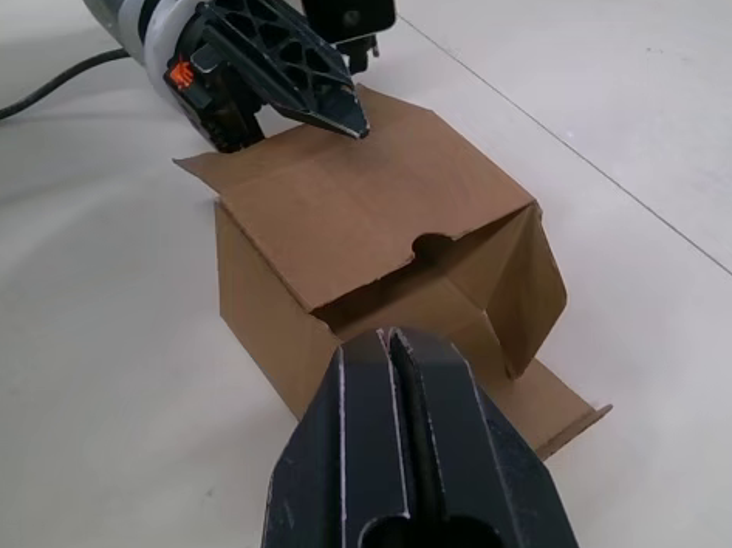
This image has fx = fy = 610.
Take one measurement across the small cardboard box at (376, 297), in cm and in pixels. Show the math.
Actual size ≈ 12.7 cm
Endpoints: (240, 341), (547, 243)
Size in the image = sqrt((547 - 240)^2 + (341 - 243)^2) = 322 px
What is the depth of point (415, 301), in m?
0.268
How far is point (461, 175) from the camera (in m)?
0.222
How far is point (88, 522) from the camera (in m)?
0.217
